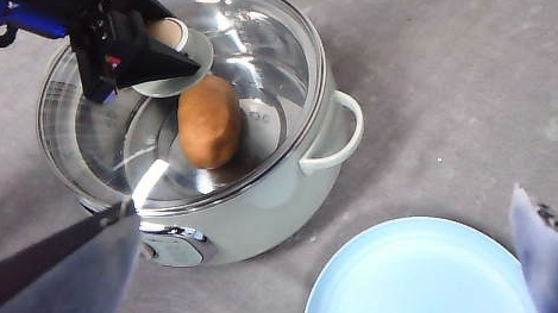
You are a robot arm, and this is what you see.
For the potato seen at (x=211, y=121) and the lid seen at (x=263, y=52), the object farther from the fingertips of the gripper is the lid.
To get to the spot where the potato seen at (x=211, y=121) is, the steamer seen at (x=287, y=183) should go, by the camera's axes, 7.0 centimetres left, 4.8 centimetres up and 4.6 centimetres forward.
